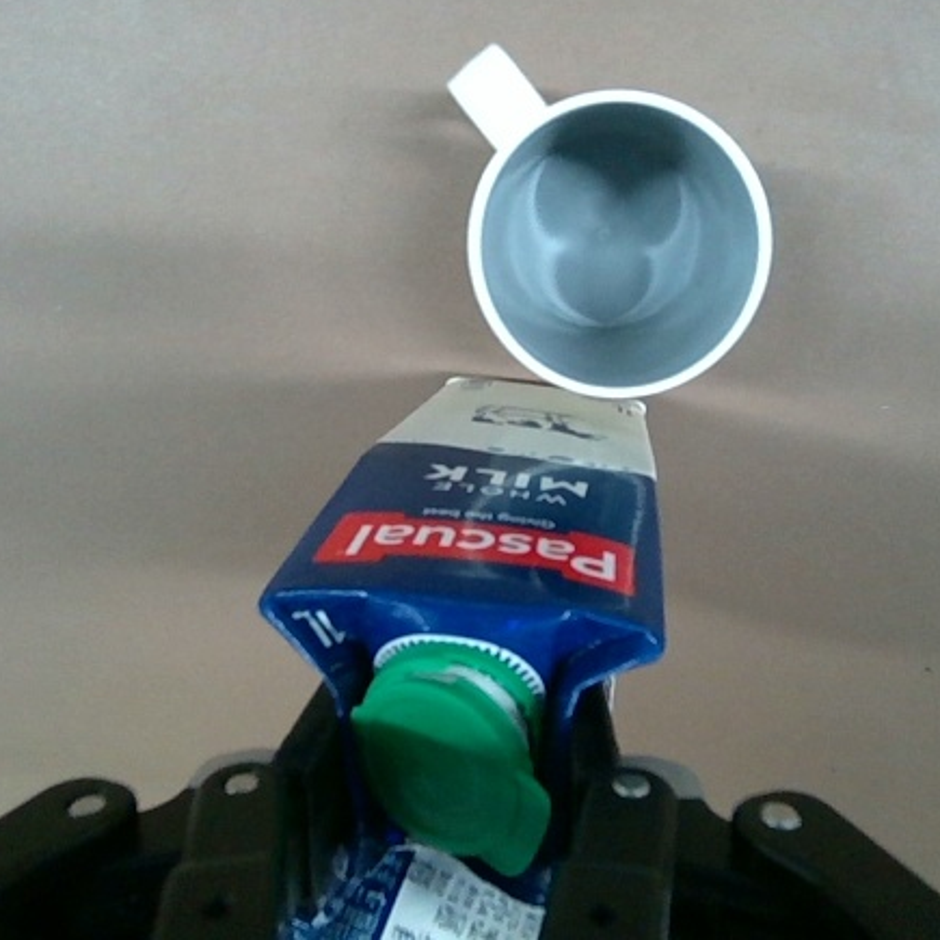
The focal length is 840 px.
Which way the green screw cap near (x=448, y=718) moves to reach the cup, left or right in the image: right.
Pushing the green screw cap near (x=448, y=718) to the cup moves it, in depth from the camera, farther
The vertical direction in the picture that takes the cup to the green screw cap near (x=448, y=718) is down.
